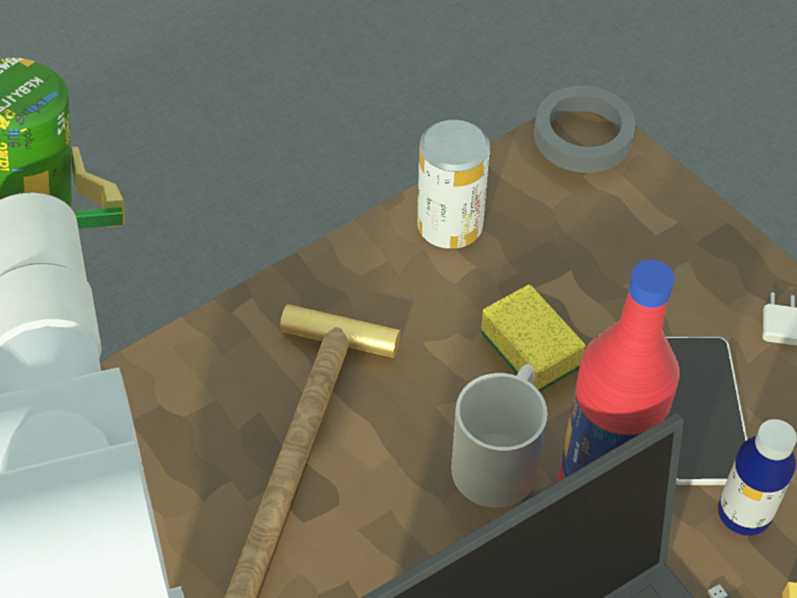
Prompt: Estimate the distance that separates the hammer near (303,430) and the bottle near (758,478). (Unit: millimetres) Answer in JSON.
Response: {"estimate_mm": 390}

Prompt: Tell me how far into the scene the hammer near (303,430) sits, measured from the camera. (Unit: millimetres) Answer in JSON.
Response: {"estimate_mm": 1227}

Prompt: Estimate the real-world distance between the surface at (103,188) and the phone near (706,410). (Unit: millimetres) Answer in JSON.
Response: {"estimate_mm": 603}

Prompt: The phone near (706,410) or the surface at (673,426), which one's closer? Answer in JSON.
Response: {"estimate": "surface at (673,426)"}

